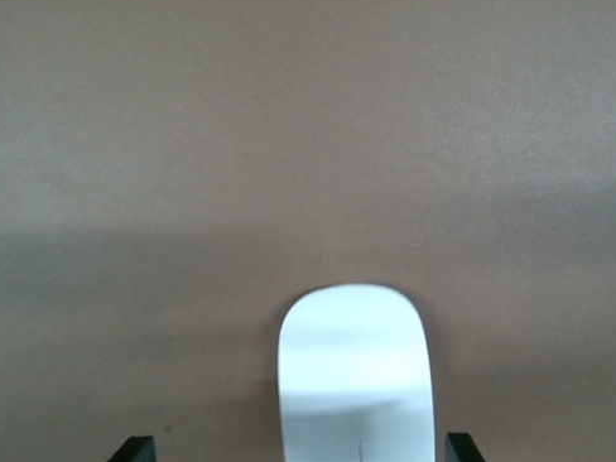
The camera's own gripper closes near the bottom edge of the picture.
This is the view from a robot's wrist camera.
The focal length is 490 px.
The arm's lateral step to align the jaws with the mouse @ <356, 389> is 1.9 centimeters to the right.
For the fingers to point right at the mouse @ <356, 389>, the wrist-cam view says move up.
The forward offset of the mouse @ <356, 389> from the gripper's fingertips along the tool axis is 1.8 centimeters.
